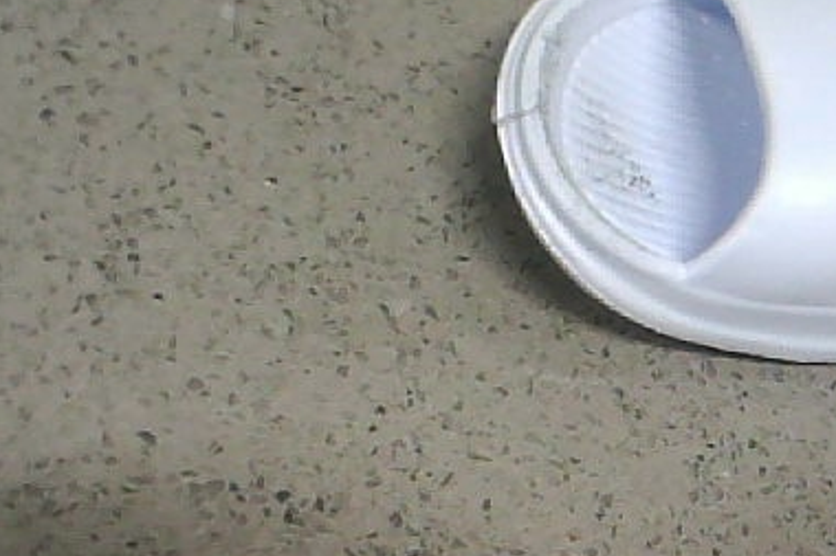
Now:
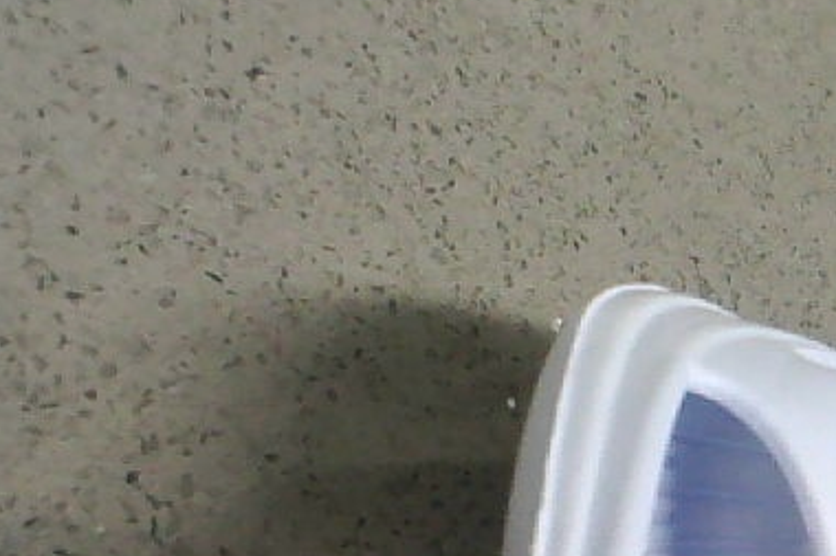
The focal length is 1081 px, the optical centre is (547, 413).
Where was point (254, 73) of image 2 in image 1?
out of view
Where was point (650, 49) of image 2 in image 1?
out of view
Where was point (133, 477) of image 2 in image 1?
out of view
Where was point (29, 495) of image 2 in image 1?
out of view
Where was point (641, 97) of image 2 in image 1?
out of view
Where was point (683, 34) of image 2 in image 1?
out of view
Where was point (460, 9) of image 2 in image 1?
out of view
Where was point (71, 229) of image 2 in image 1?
out of view
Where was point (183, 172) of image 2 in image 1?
out of view
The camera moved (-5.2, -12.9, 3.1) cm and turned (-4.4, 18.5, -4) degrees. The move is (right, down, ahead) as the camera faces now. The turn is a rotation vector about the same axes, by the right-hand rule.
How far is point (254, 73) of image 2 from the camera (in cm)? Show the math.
Same point in image 1: out of view, so can't triangulate
Depth ~ 21.4 cm
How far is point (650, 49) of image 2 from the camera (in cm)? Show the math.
Same point in image 1: out of view, so can't triangulate
Depth ~ 29.8 cm
